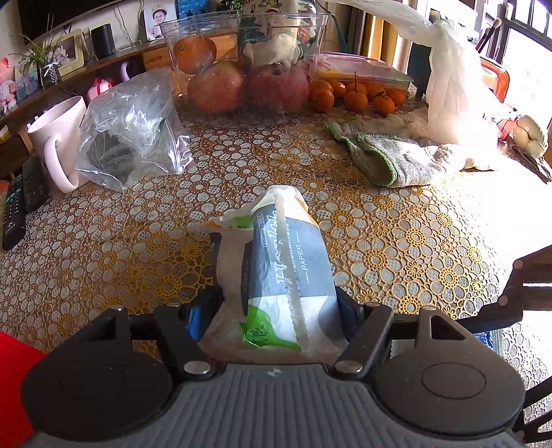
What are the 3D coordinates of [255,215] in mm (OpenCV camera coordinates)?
(-9, -7, 131)

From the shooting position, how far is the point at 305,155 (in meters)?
0.267

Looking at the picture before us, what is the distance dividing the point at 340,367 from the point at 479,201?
0.287 m

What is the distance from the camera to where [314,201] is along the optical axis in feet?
0.732

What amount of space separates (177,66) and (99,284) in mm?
292

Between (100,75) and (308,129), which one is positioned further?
(100,75)

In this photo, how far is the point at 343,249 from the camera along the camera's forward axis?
0.627 ft

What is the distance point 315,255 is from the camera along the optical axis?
13.2 centimetres

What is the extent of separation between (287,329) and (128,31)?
5.848 ft

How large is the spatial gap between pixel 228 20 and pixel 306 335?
1.185 ft

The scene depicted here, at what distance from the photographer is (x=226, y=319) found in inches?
4.29

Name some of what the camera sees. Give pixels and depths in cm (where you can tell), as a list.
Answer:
- clear zip bag (135, 138)
- grey-green cloth (390, 159): 22.8 cm
- pink mug (59, 141): 18.6 cm
- white plastic bag (452, 90): 22.6 cm
- lace tablecloth (104, 241)

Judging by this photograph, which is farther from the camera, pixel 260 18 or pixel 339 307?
pixel 260 18

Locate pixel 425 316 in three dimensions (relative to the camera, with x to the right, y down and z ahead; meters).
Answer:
(0.056, 0.032, 0.080)

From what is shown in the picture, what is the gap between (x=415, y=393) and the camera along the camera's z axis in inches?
1.75

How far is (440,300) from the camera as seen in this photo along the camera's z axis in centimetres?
16.0

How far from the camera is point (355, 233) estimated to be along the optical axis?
20.1 cm

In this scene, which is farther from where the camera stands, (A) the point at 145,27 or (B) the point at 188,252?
(A) the point at 145,27
